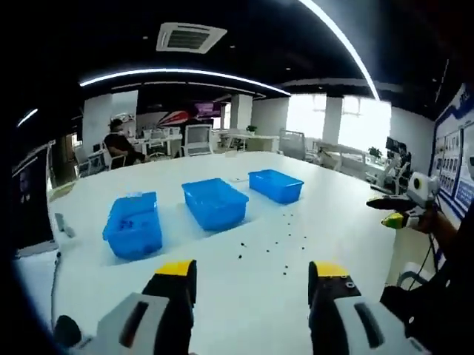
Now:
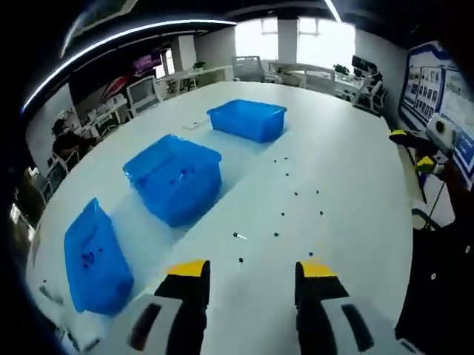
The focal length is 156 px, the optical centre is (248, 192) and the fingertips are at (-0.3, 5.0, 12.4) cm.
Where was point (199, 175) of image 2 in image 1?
[231, 206]
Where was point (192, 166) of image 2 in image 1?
[229, 201]
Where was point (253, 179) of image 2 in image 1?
[265, 221]
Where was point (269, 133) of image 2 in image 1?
[286, 197]
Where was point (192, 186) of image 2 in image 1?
[225, 210]
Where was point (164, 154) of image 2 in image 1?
[212, 189]
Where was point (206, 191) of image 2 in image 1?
[233, 217]
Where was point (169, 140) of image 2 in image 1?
[218, 181]
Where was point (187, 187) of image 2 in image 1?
[222, 210]
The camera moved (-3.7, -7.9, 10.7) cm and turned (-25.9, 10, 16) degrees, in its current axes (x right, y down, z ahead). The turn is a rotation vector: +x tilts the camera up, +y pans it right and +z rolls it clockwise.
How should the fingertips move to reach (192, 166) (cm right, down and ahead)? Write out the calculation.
Match in image 1: (229, 201)
Lens distortion: too large to triangulate
Estimated depth ≈ 26.9 cm
Right of the camera ≈ -10.1 cm
Down from the camera ≈ -4.7 cm
From the fingertips = (right, down, depth) − fingertips = (-10.1, -4.7, 26.9) − (-0.3, 5.0, 12.4) = (-9.8, -9.7, 14.5) cm
Between the fingers? no
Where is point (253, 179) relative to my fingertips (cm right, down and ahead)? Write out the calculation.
Match in image 1: (265, 221)
Lens distortion: small
With the camera's turn undone = (265, 221) rotated by (25.9, -10, -16) degrees = (235, 148)
Shift in y = 148 − 179 = -31 px
Pixels from centre = 148 − 192 = -44 px
Depth = (focal length × move down − pixels from centre × move ahead) ÷ shift = (156 × (-7.9) − (-44) × 10.7) ÷ (-31) = (-1232.4 − (-470.8)) ÷ (-31) = -761.6 ÷ (-31) = 24.6 cm
Right of the camera = (x − centre x) × depth ÷ focal length = (253 − 248) × 24.6 ÷ 156 = 0.8 cm
Down from the camera = (y − centre y) × depth ÷ focal length = (179 − 192) × 24.6 ÷ 156 = -2.1 cm
From the fingertips = (right, down, depth) − fingertips = (0.8, -2.1, 24.6) − (-0.3, 5.0, 12.4) = (1.1, -7.1, 12.2) cm
Between the fingers? no
